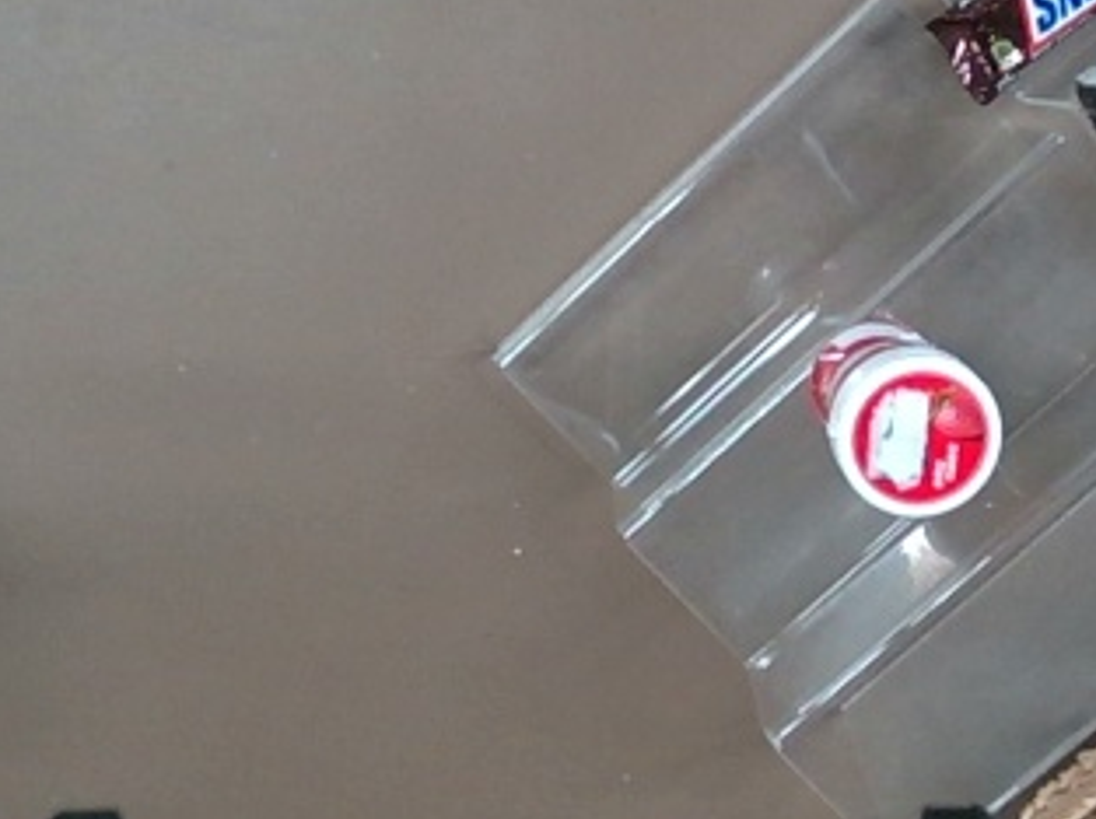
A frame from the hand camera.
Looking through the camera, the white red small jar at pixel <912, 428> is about 404 mm away.
